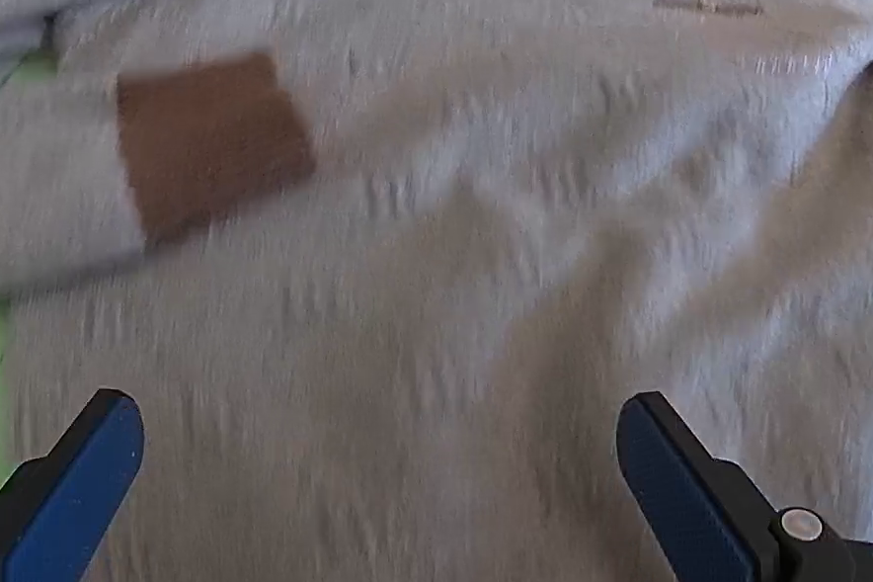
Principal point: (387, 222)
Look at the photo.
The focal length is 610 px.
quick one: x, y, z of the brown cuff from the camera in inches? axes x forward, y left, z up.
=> (7.7, 2.1, 1.0)
